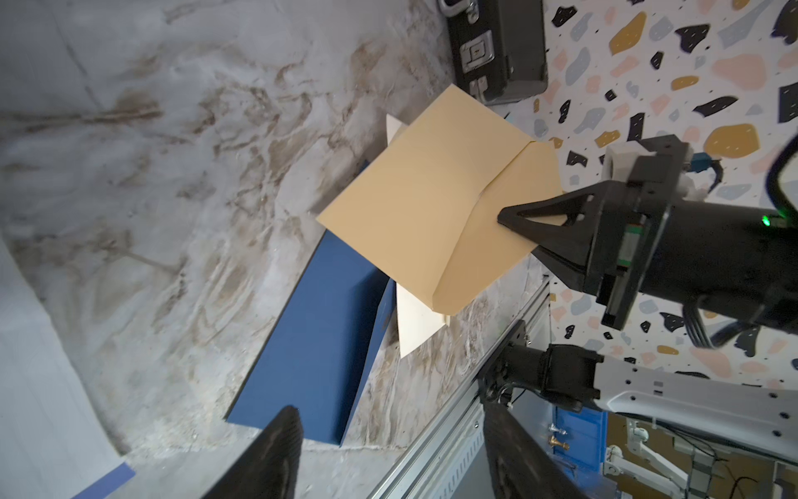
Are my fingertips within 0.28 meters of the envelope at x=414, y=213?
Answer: Yes
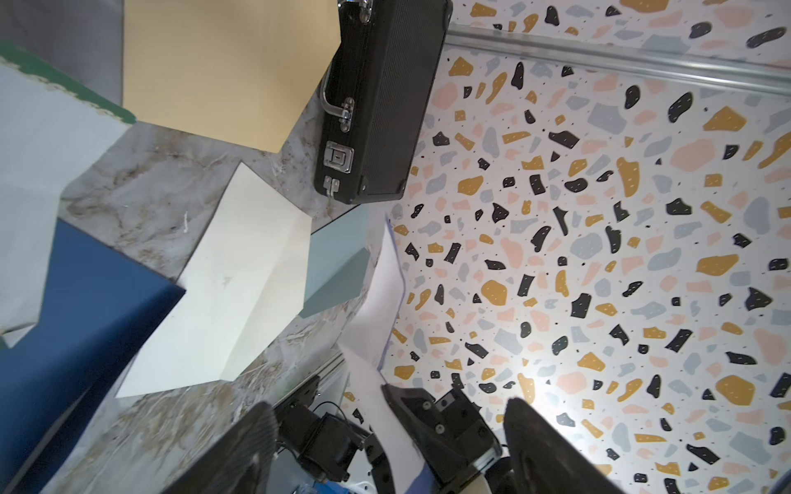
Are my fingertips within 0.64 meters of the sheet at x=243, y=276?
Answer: Yes
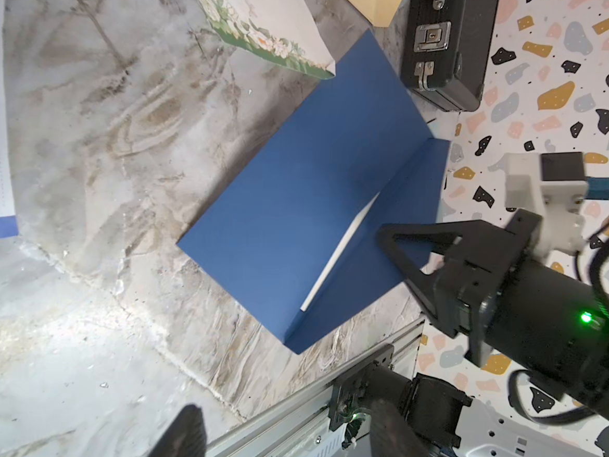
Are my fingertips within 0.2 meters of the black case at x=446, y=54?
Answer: No
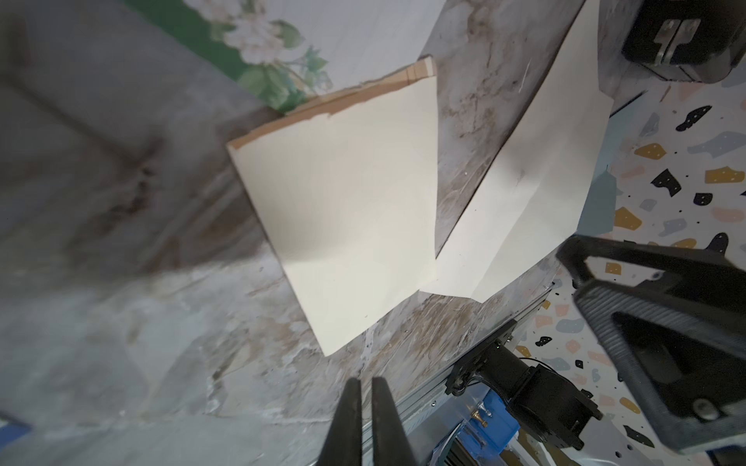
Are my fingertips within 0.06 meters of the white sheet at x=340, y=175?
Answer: No
